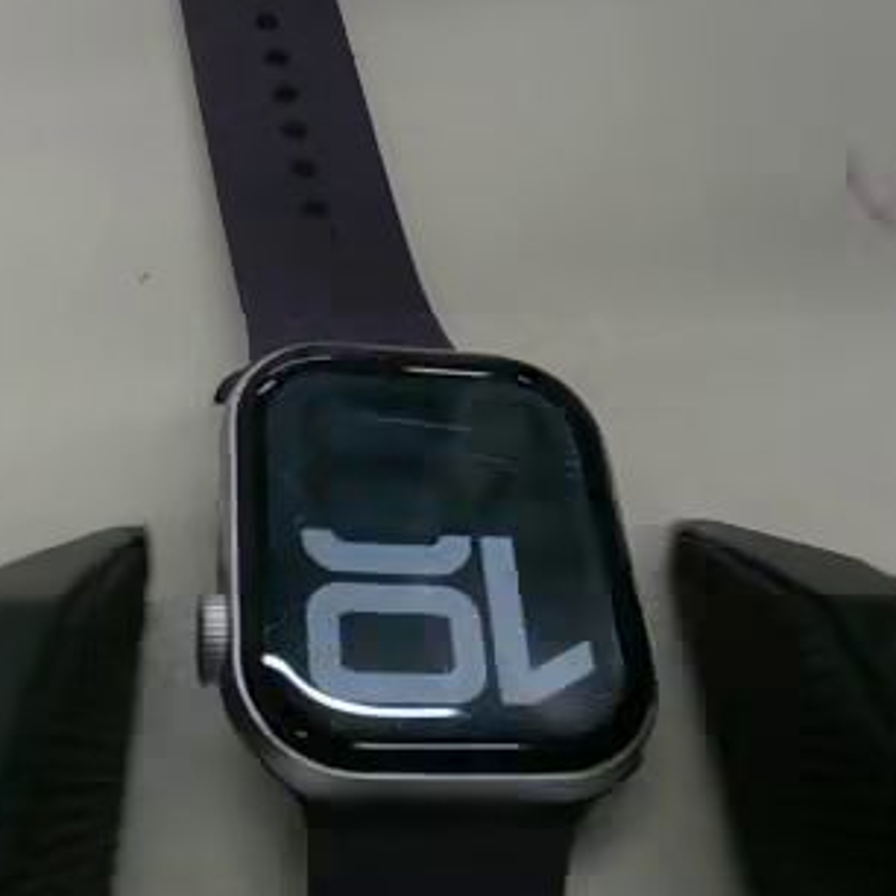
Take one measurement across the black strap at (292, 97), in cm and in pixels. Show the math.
Actual size ≈ 1.9 cm
Edge pixels: (204, 125), (358, 77)
Apparent size = √((358 - 204)² + (125 - 77)²) = 161 px
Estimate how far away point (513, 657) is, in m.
0.087
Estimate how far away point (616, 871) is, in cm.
9.3
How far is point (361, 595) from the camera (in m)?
0.090
